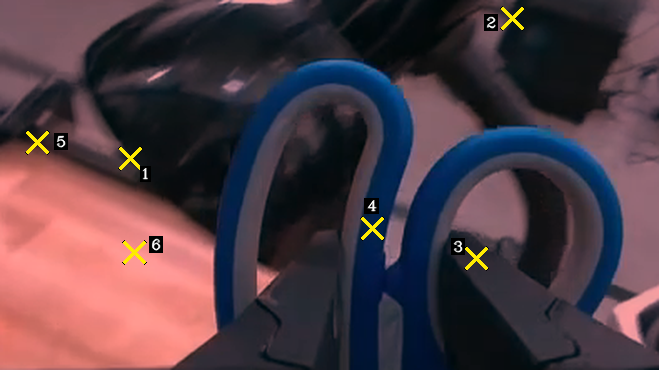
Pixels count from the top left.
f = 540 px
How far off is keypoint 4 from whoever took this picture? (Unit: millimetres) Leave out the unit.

99

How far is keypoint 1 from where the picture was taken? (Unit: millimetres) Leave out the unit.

188

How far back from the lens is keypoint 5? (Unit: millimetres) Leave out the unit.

490

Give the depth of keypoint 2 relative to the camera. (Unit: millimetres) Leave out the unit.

2399

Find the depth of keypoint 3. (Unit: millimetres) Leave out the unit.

91

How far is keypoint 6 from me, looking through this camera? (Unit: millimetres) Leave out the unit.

418

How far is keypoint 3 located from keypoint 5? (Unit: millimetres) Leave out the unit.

492

